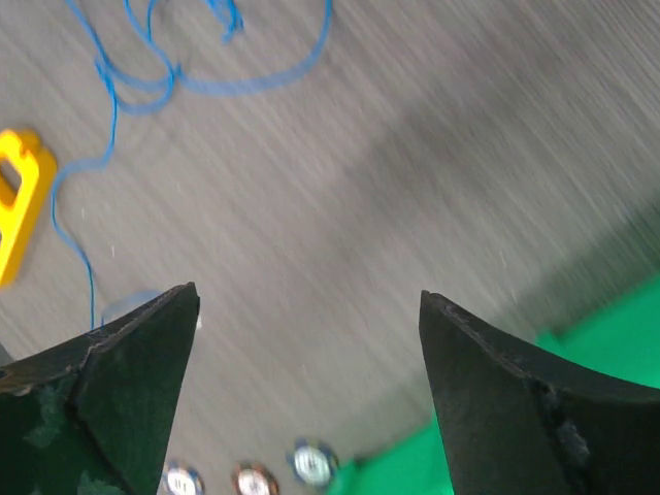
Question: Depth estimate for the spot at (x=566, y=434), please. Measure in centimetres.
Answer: Around 6 centimetres.

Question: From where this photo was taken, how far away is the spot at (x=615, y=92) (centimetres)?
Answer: I'd estimate 21 centimetres.

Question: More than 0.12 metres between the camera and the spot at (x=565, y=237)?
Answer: yes

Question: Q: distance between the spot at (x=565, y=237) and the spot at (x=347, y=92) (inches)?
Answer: About 5 inches.

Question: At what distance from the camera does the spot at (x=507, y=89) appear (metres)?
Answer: Close to 0.22 metres.

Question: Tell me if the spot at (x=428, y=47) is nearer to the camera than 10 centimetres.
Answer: no

